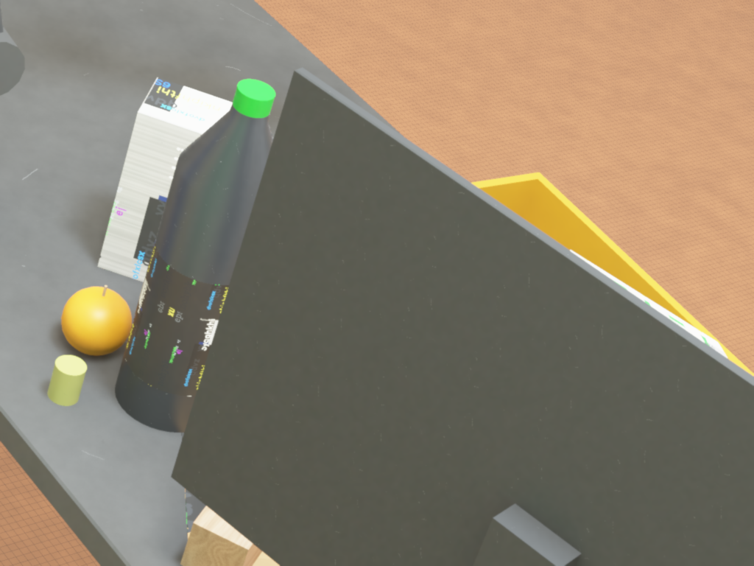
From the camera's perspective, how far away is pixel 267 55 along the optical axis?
2392mm

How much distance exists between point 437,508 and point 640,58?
10.664 feet

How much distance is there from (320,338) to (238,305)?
7.4cm

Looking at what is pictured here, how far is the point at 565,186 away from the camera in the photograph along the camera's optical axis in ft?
13.389

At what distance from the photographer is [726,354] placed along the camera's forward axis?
184.1cm

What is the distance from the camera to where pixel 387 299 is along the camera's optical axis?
4.702ft

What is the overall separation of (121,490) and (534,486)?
0.462 m

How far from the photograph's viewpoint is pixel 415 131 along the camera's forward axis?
4089 millimetres

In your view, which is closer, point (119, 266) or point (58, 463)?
point (58, 463)

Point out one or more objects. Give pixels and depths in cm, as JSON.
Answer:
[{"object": "bottle", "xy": [194, 261], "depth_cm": 172.8}]

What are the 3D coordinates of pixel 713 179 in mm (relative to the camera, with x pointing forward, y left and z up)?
(4269, -656, 201)

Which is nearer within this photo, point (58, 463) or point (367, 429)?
point (367, 429)

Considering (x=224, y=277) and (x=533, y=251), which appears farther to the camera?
(x=224, y=277)

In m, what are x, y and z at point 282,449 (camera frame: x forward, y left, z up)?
(1.536, 0.066, -0.116)

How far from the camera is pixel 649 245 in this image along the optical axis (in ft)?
13.106

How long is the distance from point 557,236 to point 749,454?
2.316 feet

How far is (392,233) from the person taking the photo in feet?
4.638

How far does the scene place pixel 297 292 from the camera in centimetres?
148.2
